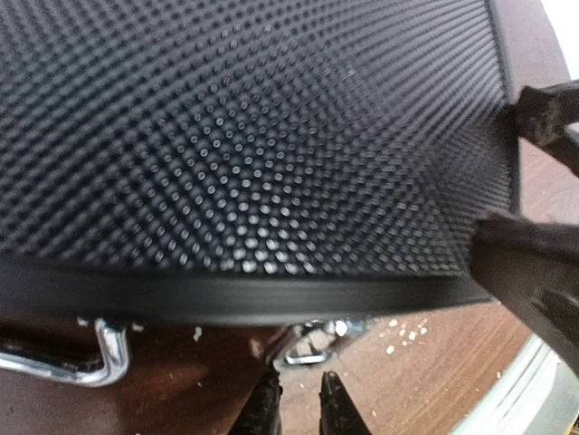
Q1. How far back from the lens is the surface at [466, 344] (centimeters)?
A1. 16.1 cm

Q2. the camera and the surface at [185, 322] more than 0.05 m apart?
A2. nope

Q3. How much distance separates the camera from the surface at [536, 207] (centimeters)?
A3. 20.6 cm

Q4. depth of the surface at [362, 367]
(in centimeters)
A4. 12.5 cm

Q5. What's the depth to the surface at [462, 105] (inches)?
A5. 2.3 in

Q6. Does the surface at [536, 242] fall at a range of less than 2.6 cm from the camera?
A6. nope

